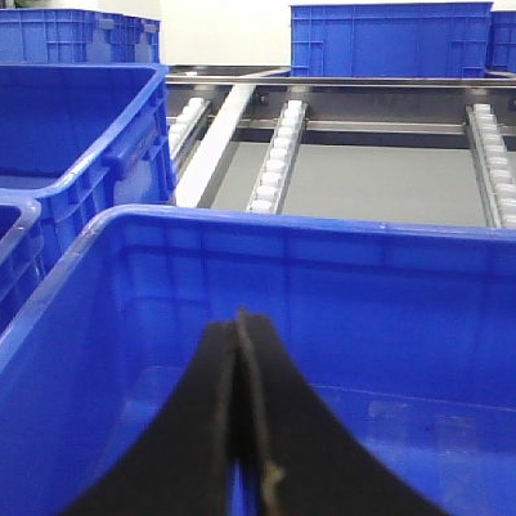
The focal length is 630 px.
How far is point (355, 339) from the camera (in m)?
0.493
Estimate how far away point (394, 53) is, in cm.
143.4
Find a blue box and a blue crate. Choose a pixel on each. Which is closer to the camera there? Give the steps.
Blue box: pixel (39, 36), depth ≈ 159.7 cm
Blue crate: pixel (385, 39), depth ≈ 143.1 cm
Compare the depths: 143.1 < 159.7
Closer to the camera: blue crate
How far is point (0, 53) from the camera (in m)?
1.642
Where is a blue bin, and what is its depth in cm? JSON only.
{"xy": [70, 137], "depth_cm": 85.0}
